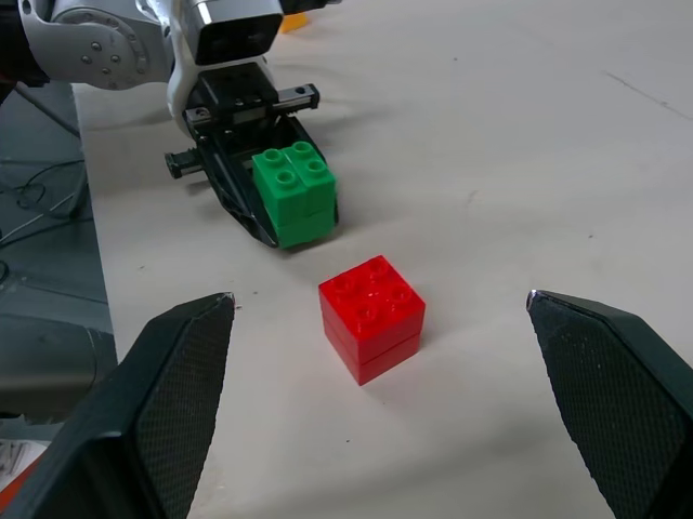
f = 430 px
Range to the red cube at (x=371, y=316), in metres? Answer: Its depth is about 0.156 metres.
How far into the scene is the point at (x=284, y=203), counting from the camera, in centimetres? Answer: The camera is 19.5 centimetres from the point at (x=284, y=203).
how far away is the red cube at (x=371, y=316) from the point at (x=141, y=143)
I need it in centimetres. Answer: Just about 22.6 centimetres.
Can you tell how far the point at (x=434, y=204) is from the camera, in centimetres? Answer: That's 24.0 centimetres.
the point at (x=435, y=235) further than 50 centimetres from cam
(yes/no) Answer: No.
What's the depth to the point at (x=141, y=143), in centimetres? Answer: 29.3 centimetres.
